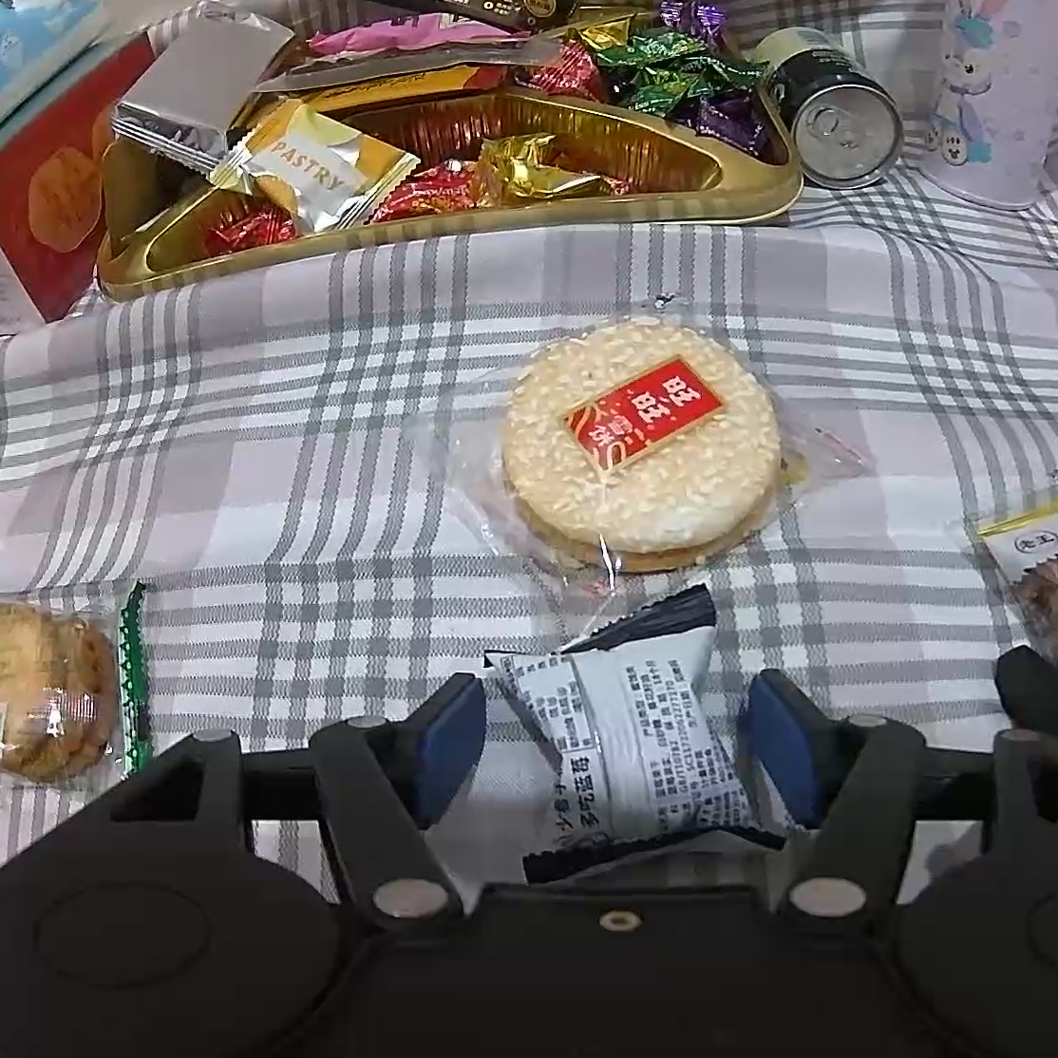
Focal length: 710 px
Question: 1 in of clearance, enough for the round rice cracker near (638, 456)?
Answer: no

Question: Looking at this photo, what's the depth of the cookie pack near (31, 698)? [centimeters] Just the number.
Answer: 13.5

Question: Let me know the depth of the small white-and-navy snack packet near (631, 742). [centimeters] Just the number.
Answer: 13.2

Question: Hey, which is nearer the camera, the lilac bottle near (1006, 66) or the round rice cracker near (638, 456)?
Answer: round rice cracker

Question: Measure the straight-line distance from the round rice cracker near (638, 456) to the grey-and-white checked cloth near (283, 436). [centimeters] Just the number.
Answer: 11.6

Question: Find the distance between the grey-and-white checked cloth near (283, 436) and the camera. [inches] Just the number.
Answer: 8.1

